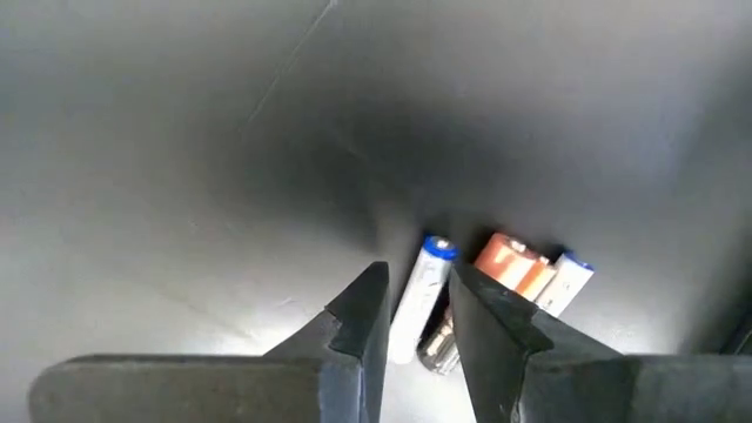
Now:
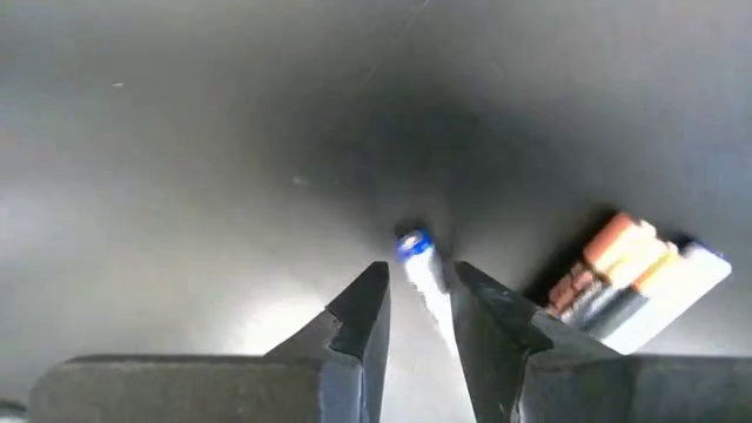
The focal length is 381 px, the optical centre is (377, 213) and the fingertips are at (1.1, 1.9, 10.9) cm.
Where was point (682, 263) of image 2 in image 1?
[553, 273]
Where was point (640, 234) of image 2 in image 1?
[513, 251]
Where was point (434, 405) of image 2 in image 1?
out of view
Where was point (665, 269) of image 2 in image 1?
[540, 280]
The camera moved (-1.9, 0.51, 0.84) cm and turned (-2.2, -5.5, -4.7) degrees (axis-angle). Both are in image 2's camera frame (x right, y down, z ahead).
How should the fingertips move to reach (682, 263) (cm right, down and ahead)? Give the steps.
In image 1: (553, 273)
Lens distortion: small
Without the rotation = (553, 273) rotated by (2.2, 5.5, 4.7) degrees = (593, 277)
Shift in x = 593 - 682 = -89 px
Pixels from centre = 593 - 377 = 216 px
Depth = (focal length * move right - pixels from centre * move ahead) / shift = (381 * (-1.9) - 216 * 0.84) / (-89) = (-723.9 - 181.44) / (-89) = -905.34 / (-89) = 10.2 cm
Right of the camera = (x - centre x) * depth / focal length = (682 - 377) * 10.2 / 381 = 8.2 cm
Down from the camera = (y - centre y) * depth / focal length = (263 - 213) * 10.2 / 381 = 1.3 cm
Offset = (right, down, depth) - fingertips = (8.2, 1.3, 10.2) - (1.1, 1.9, 10.9) = (7.1, -0.6, -0.7) cm
Is that point where the fingertips would close? no
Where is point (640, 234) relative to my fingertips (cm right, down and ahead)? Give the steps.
In image 1: (513, 251)
Lens distortion: small
Without the rotation = (513, 251) rotated by (2.2, 5.5, 4.7) degrees = (552, 250)
Shift in x = 552 - 640 = -88 px
Pixels from centre = 552 - 377 = 175 px
Depth = (focal length * move right - pixels from centre * move ahead) / shift = (381 * (-1.9) - 175 * 0.84) / (-88) = (-723.9 - 147) / (-88) = -870.9 / (-88) = 9.9 cm
Right of the camera = (x - centre x) * depth / focal length = (640 - 377) * 9.9 / 381 = 6.8 cm
Down from the camera = (y - centre y) * depth / focal length = (234 - 213) * 9.9 / 381 = 0.5 cm
Offset = (right, down, depth) - fingertips = (6.8, 0.5, 9.9) - (1.1, 1.9, 10.9) = (5.7, -1.4, -1.0) cm
Is that point where the fingertips would close? no
